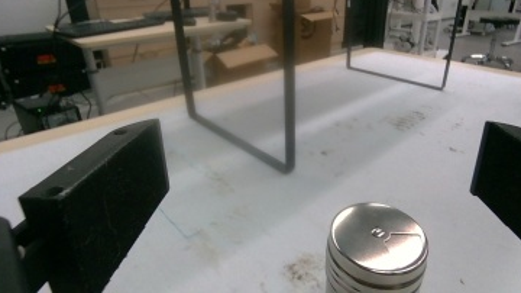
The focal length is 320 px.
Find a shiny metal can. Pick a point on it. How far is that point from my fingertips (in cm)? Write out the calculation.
Where the fingertips would meet: at (313, 140), depth ≈ 11.4 cm
Shiny metal can: at (377, 241), depth ≈ 13.0 cm
Ahead = object depth - fingertip depth = 13.0 - 11.4 = 1.6 cm
Right of the fingertips ≈ 2.8 cm
Down from the fingertips ≈ 4.3 cm
Straight-line distance = √(ahead² + right² + down²) = √(1.6² + 2.8² + 4.3²) = 5.4 cm
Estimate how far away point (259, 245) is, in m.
0.229
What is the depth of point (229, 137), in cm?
37.9
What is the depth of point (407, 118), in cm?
43.1
